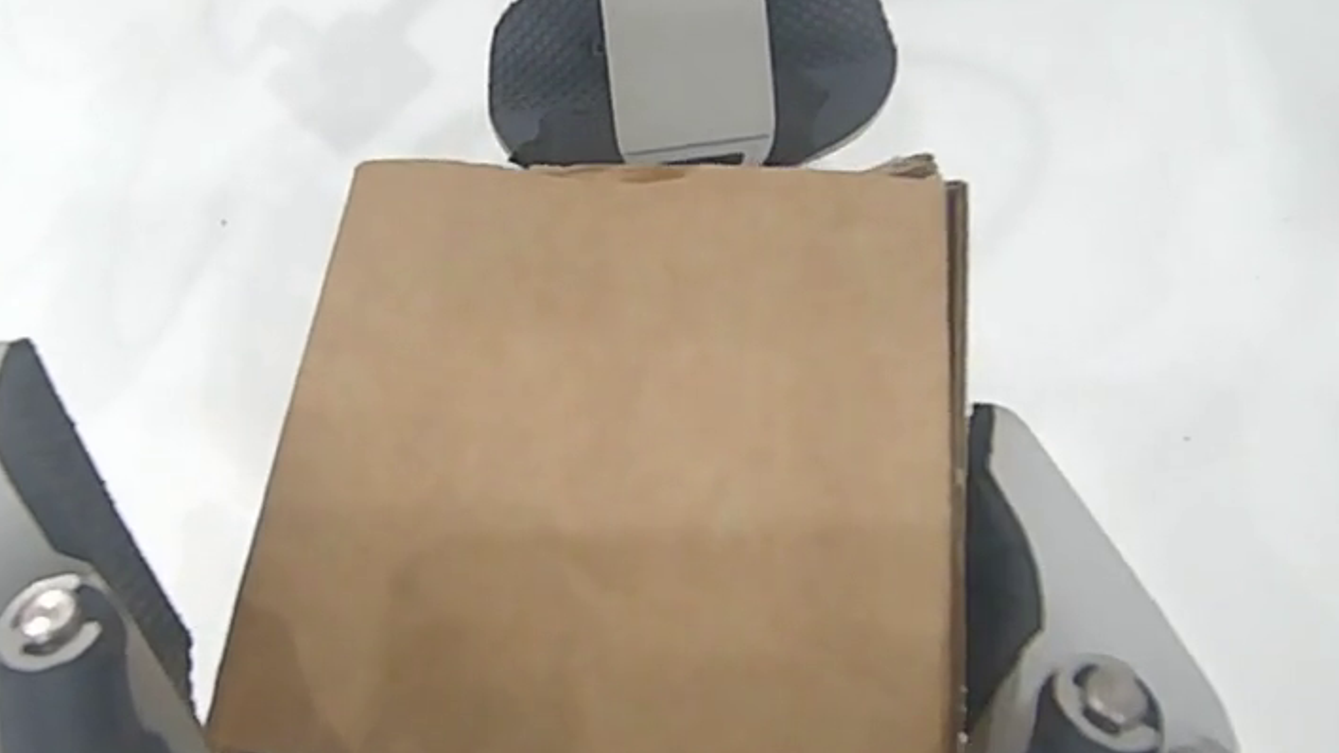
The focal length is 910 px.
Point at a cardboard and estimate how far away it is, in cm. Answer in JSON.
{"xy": [611, 528], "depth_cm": 9.9}
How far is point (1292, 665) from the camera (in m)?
0.153
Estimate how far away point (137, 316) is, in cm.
22.6
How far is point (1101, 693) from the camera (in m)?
0.081
